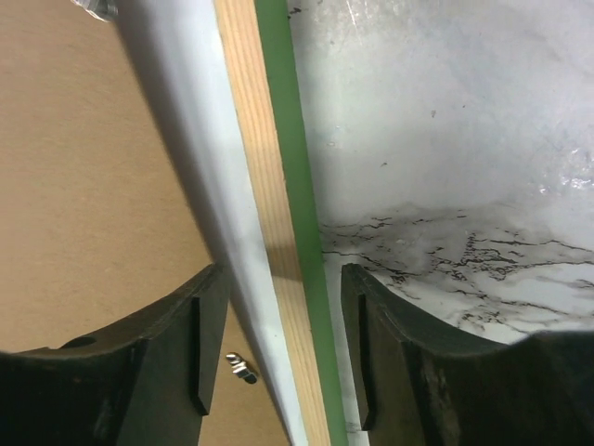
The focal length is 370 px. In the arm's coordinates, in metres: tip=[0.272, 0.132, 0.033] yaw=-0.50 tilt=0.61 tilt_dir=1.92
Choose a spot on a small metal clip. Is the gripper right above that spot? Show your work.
Small metal clip: at (239, 367)
Going straight down, the gripper lands at: (285, 272)
Error right in the image ≈ -0.038 m
Error up in the image ≈ -0.083 m
Image right, in the arm's axes = (cos(yaw), sin(yaw)) = (cos(-0.50), sin(-0.50)) = (0.878, -0.479)
Image up, in the arm's axes = (-sin(yaw), cos(yaw)) = (0.479, 0.878)
Move = error right × image right + error up × image up = -0.038 × (0.878, -0.479) + (-0.083) × (0.479, 0.878) = (-0.073, -0.055) m
New position = tip + move = (0.272, 0.132) + (-0.073, -0.055) = (0.199, 0.077) m
Distance to move = √((-0.073)² + (-0.055)²) = 0.091 m
Lined up (within 0.02 m)? 0.091 ≥ 0.02, so no
